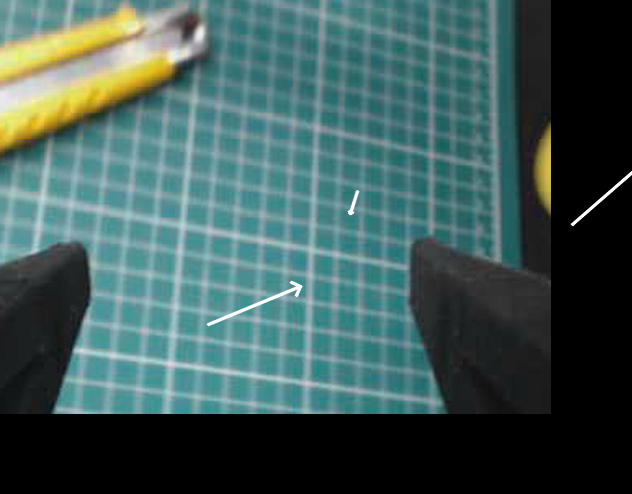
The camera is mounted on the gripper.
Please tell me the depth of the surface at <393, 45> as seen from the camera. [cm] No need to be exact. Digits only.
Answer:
42
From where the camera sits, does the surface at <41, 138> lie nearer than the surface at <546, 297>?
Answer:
No.
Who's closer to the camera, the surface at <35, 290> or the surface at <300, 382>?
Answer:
surface at <35, 290>
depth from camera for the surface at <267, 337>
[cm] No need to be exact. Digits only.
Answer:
36
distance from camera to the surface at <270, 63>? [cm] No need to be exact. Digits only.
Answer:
40
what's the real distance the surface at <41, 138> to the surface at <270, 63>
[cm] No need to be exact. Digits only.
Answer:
9
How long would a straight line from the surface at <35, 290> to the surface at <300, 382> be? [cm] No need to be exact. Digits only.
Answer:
24
